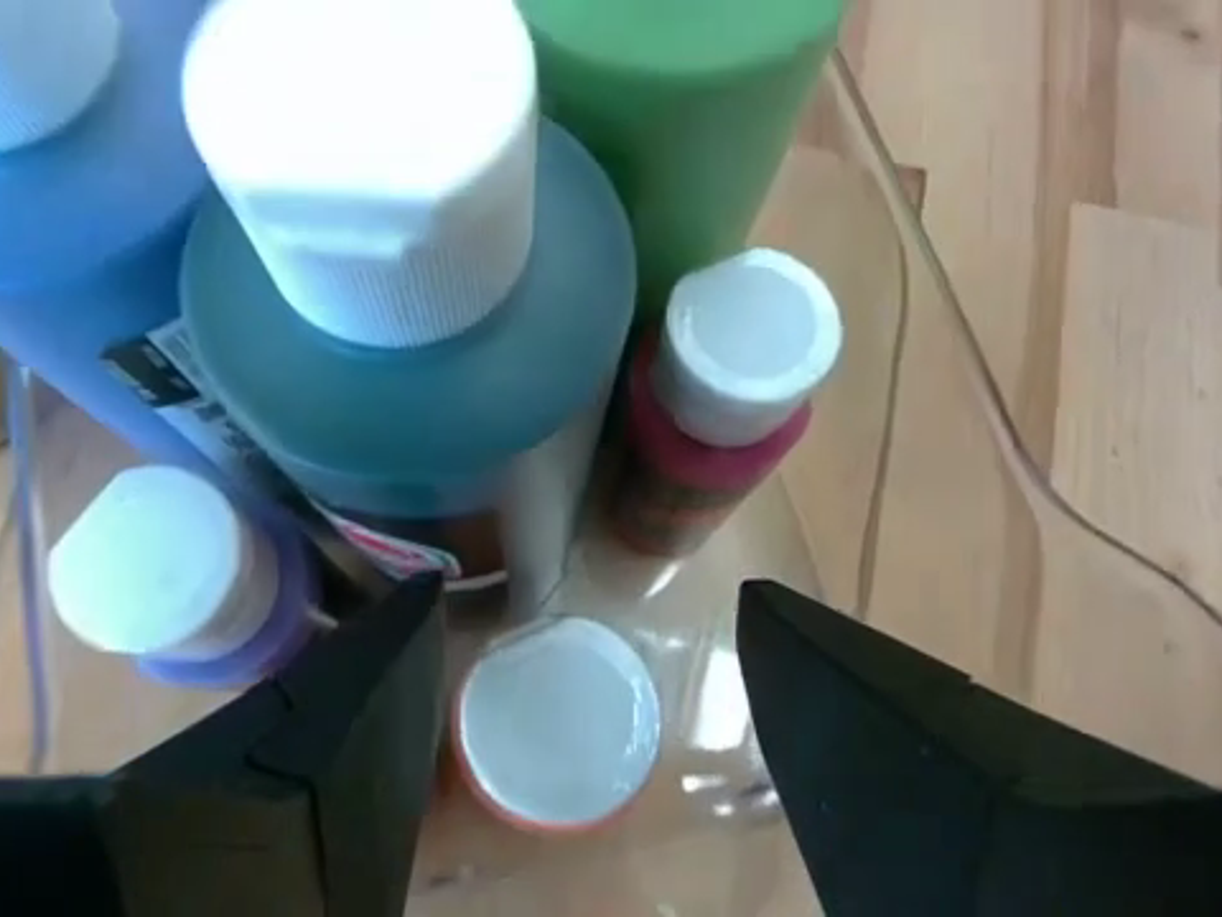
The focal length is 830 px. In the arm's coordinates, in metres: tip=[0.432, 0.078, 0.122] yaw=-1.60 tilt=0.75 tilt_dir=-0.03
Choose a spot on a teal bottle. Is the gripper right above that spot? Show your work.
Teal bottle: pixel (398, 332)
Going straight down, the gripper lands at: (592, 617)
Gap right in the image ≈ -0.021 m
Gap up in the image ≈ 0.016 m
Image right, in the arm's axes = (cos(yaw), sin(yaw)) = (cos(-1.60), sin(-1.60)) = (-0.029, -1.000)
Image up, in the arm's axes = (-sin(yaw), cos(yaw)) = (1.000, -0.029)
Move = gap right × image right + gap up × image up = -0.021 × (-0.029, -1.000) + 0.016 × (1.000, -0.029) = (0.017, 0.021) m
Target = tip + move = (0.432, 0.078) + (0.017, 0.021) = (0.449, 0.099) m
Length of the move = √(0.017² + 0.021²) = 0.027 m
Lined up (within 0.02 m)? 0.027 ≥ 0.02, so no
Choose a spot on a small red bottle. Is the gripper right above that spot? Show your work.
Small red bottle: pixel (719, 419)
Going straight down, the gripper lands at: (592, 617)
Gap right in the image ≈ 0.022 m
Gap up in the image ≈ 0.034 m
Image right, in the arm's axes = (cos(yaw), sin(yaw)) = (cos(-1.60), sin(-1.60)) = (-0.029, -1.000)
Image up, in the arm's axes = (-sin(yaw), cos(yaw)) = (1.000, -0.029)
Move = gap right × image right + gap up × image up = 0.022 × (-0.029, -1.000) + 0.034 × (1.000, -0.029) = (0.033, -0.023) m
Target = tip + move = (0.432, 0.078) + (0.033, -0.023) = (0.465, 0.055) m
Length of the move = √(0.033² + (-0.023)²) = 0.040 m
Lined up (within 0.02 m)? 0.040 ≥ 0.02, so no
